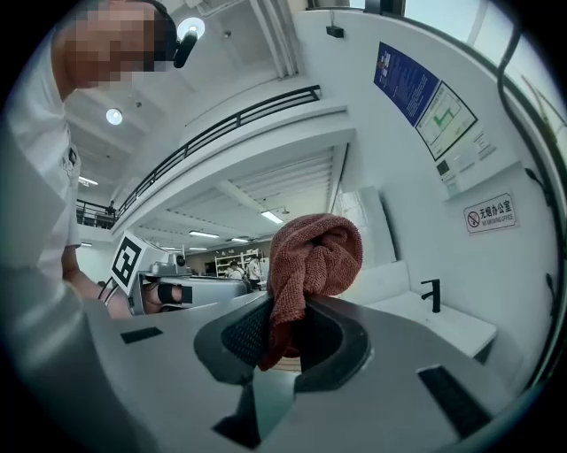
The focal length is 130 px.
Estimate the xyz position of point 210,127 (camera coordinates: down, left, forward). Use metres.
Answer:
(-1.915, 1.417, 2.063)

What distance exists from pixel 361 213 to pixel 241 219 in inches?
143.37

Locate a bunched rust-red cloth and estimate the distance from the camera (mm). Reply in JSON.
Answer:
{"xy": [314, 257], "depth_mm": 101}

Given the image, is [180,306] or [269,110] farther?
[269,110]

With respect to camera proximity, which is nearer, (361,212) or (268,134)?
(361,212)

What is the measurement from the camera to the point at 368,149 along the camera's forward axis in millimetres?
1053

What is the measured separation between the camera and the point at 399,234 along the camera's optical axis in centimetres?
88.2

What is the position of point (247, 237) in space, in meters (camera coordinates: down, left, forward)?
(0.477, 1.522, 5.562)

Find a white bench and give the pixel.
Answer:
(447, 323)

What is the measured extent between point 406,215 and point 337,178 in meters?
1.785

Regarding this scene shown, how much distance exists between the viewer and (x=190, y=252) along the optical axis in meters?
5.129

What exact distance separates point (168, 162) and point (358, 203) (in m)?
3.793

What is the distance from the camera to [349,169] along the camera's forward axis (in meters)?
1.738

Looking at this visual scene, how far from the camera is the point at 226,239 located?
512.6cm

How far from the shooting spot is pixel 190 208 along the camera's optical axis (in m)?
2.822

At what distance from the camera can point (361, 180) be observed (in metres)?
1.416

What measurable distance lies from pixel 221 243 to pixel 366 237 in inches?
216.45

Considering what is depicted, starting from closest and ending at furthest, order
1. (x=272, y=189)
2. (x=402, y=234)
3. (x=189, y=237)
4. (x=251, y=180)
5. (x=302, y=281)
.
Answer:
1. (x=302, y=281)
2. (x=402, y=234)
3. (x=251, y=180)
4. (x=272, y=189)
5. (x=189, y=237)

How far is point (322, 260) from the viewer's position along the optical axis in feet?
0.332
